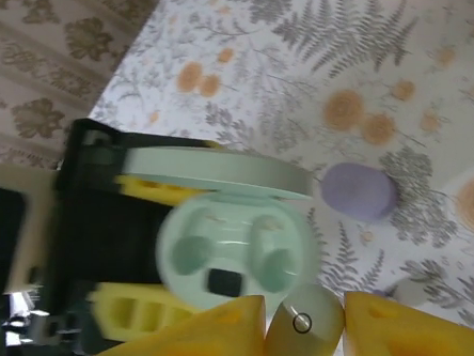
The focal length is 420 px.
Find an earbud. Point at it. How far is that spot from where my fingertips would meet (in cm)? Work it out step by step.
Where the fingertips would meet: at (304, 313), depth: about 9.3 cm
Earbud: at (299, 339), depth: about 8.5 cm
Ahead = object depth - fingertip depth = 8.5 - 9.3 = -0.8 cm
Right of the fingertips: about -0.1 cm
Down from the fingertips: about 0.2 cm
Straight-line distance = sqrt(ahead^2 + right^2 + down^2) = sqrt((-0.8)^2 + (-0.1)^2 + 0.2^2) = 0.8 cm
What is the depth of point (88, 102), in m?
0.660
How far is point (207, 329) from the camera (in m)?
0.073
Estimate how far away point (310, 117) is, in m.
0.396
